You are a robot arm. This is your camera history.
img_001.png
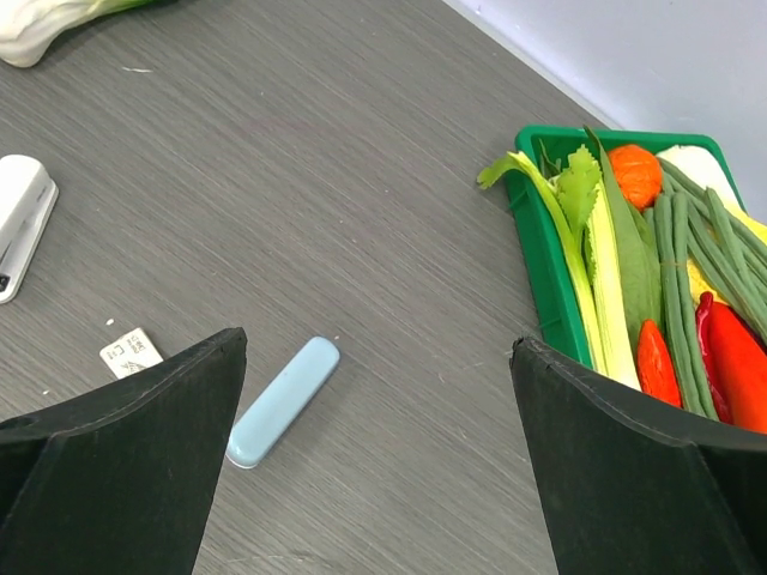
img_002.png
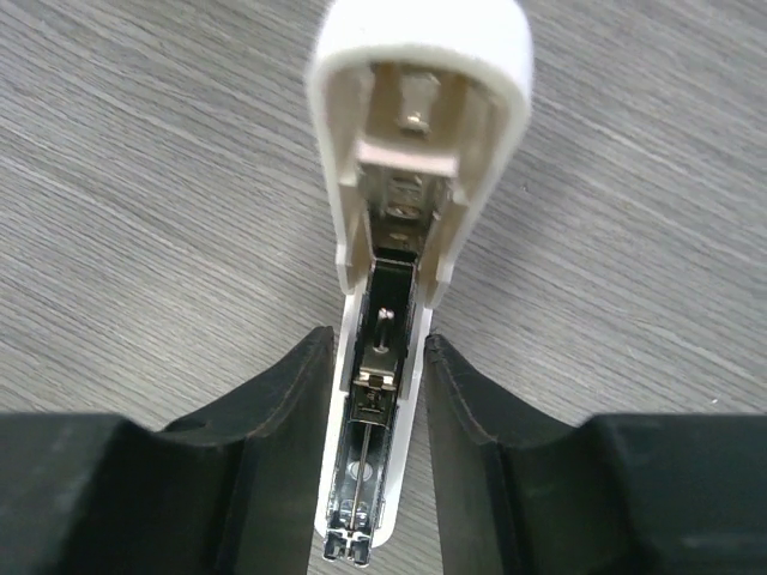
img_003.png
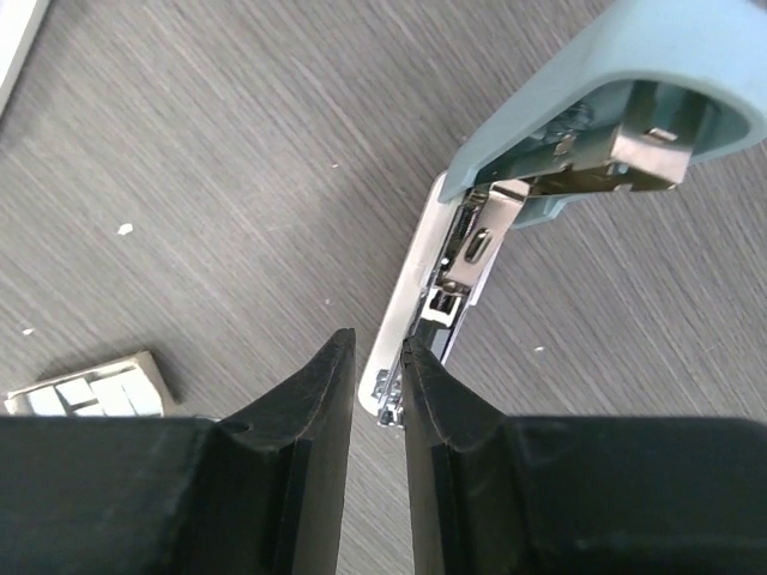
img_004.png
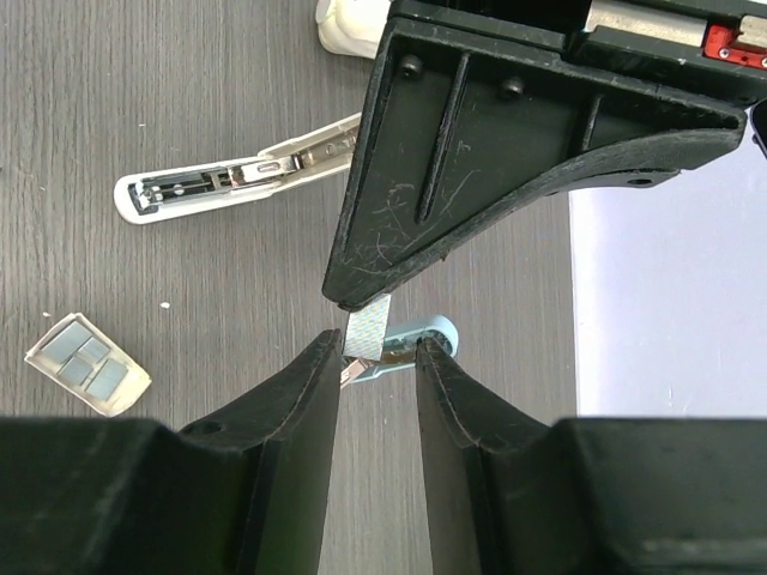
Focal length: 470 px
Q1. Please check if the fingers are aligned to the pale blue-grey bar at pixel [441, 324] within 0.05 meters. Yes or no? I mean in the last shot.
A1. No.

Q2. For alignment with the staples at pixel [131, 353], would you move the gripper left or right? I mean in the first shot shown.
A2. Left, no doubt.

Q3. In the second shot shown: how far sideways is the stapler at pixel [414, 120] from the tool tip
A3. 0.007 meters to the right or so.

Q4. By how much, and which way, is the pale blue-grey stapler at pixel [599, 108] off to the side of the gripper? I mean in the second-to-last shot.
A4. Looks like 0.039 meters to the right.

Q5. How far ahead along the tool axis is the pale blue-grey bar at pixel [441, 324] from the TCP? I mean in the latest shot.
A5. 0.091 meters.

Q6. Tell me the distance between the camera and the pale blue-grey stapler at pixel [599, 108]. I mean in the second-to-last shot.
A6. Its depth is about 0.078 meters.

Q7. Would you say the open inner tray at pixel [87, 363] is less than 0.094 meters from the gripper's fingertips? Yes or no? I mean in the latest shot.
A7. No.

